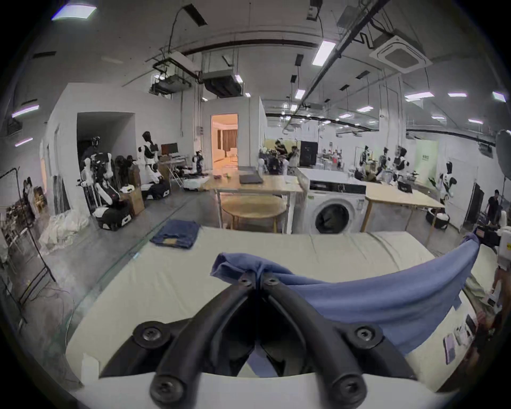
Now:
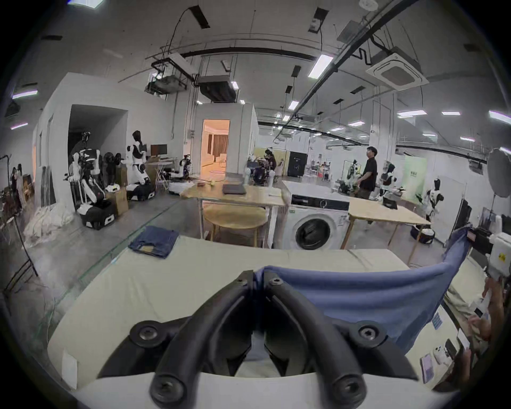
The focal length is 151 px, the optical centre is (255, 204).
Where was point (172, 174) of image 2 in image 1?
[185, 171]
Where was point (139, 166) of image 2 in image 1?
[152, 166]
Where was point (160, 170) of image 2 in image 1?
[172, 168]
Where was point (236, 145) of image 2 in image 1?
[246, 139]
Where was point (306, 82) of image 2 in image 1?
[311, 70]
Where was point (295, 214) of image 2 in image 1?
[314, 200]
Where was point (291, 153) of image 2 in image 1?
[302, 143]
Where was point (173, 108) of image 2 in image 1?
[180, 107]
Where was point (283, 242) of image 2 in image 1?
[302, 229]
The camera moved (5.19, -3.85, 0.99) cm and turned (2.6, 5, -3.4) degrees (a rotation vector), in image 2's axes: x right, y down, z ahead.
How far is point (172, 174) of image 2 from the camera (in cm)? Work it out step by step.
In image 1: (185, 171)
Lens distortion: too large to triangulate
Depth ≈ 321.8 cm
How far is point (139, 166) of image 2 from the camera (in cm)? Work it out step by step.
In image 1: (152, 166)
Lens distortion: too large to triangulate
Depth ≈ 264.8 cm
